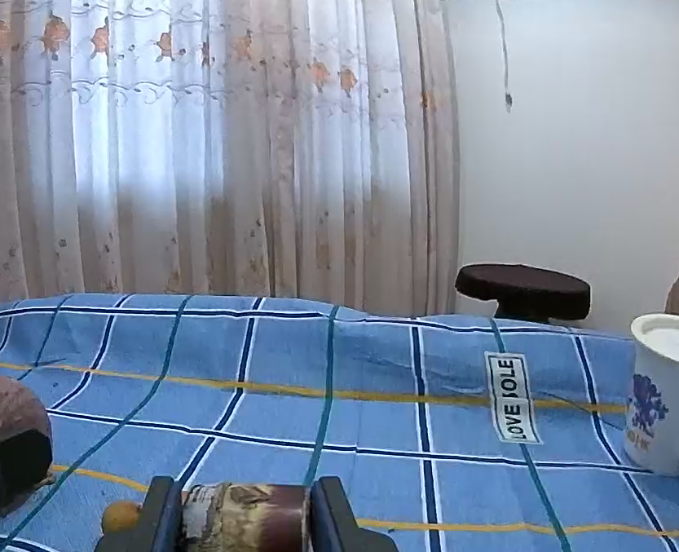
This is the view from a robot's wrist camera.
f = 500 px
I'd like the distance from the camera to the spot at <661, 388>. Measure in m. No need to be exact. 0.30 m from the camera.
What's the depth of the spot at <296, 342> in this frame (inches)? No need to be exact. 18 in, roughly.
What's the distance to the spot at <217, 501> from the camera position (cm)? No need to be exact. The camera is 10 cm from the spot at <217, 501>.
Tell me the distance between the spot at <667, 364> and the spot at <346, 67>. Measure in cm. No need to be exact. Straight line: 182 cm.
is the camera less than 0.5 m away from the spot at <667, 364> yes
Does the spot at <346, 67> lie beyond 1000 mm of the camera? yes
